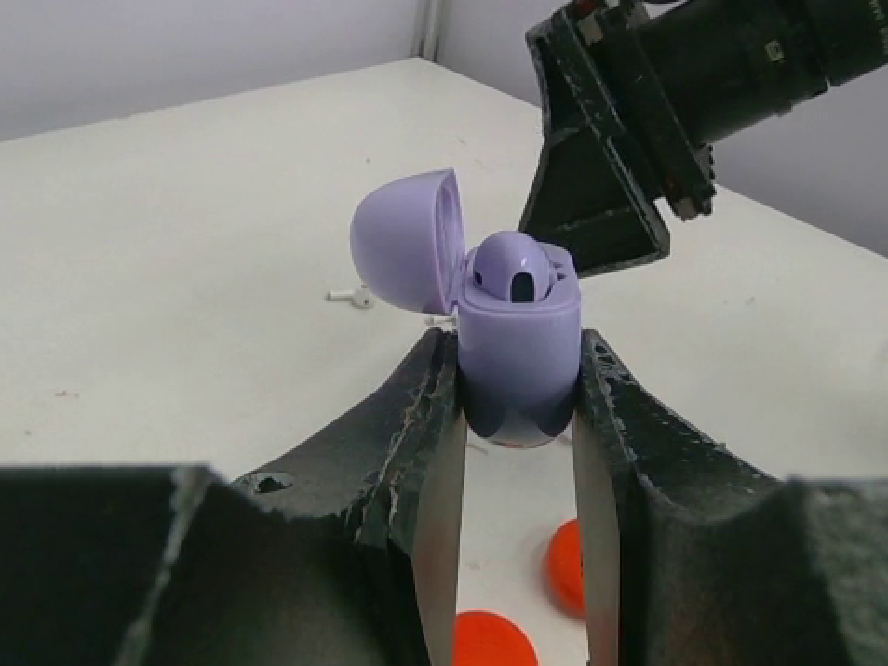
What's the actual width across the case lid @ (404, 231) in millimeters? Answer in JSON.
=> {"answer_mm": 19}
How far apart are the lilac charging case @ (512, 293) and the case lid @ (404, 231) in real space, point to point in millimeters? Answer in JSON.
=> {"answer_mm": 20}
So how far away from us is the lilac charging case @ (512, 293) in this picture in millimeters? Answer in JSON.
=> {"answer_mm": 115}
